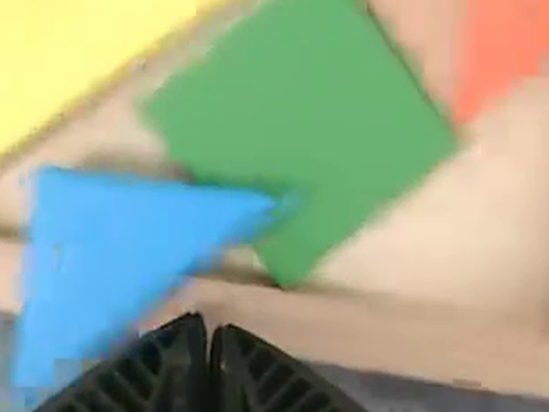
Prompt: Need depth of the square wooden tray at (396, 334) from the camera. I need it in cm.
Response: 13.3

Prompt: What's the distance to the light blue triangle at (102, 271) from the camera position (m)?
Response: 0.123

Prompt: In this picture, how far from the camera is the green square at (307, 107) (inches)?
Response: 5.0

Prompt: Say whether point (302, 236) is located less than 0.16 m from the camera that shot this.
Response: Yes

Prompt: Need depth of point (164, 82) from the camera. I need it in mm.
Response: 125

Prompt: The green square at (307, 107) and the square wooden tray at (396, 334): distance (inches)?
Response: 1.6

